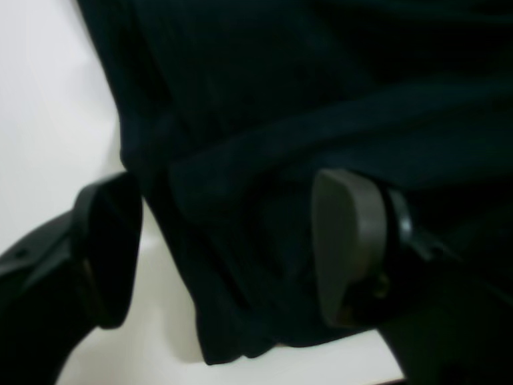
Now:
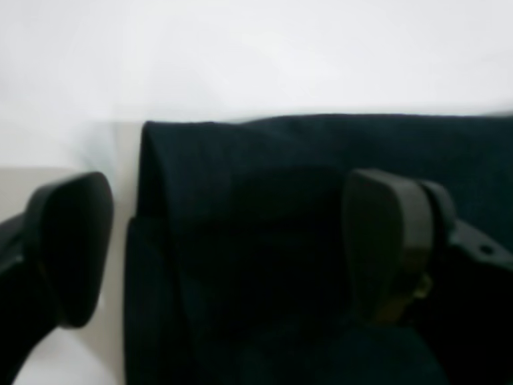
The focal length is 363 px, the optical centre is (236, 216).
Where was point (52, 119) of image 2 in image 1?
out of view
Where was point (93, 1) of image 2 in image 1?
out of view
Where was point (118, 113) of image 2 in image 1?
out of view
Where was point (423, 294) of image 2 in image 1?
on the gripper
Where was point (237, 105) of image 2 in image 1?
out of view
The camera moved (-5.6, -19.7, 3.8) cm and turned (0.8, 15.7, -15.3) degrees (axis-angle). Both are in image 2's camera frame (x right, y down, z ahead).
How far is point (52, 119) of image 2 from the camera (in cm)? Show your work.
Same point in image 1: out of view, so can't triangulate
Depth ≈ 13.1 cm
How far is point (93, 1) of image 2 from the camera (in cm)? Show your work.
Same point in image 1: out of view, so can't triangulate
Depth ≈ 12.8 cm
